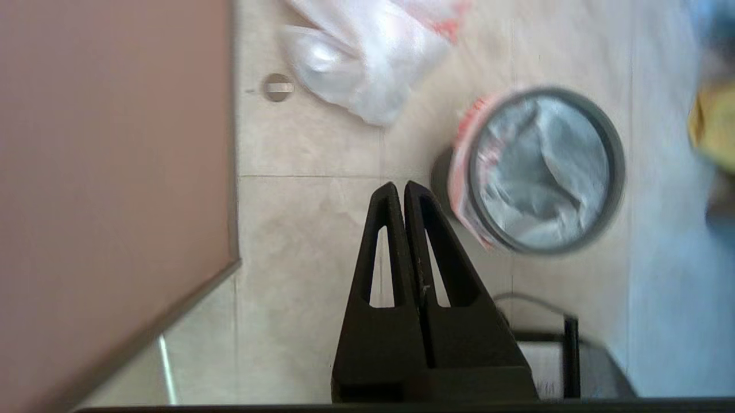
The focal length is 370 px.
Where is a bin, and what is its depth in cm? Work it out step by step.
Location: (616, 166)
Opposite edges: (450, 156), (623, 183)
Apparent size = sqrt((623 - 450)**2 + (183 - 156)**2) = 175 px
Physical size ~ 27.0 cm
Depth = focal length * physical size / apparent size = 370 * 27.0 / 175 = 57.1 cm
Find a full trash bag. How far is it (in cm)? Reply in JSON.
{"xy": [367, 63], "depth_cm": 64.5}
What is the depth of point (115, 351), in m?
0.296
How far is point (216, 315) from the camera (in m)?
0.768
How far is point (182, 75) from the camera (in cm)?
46.7
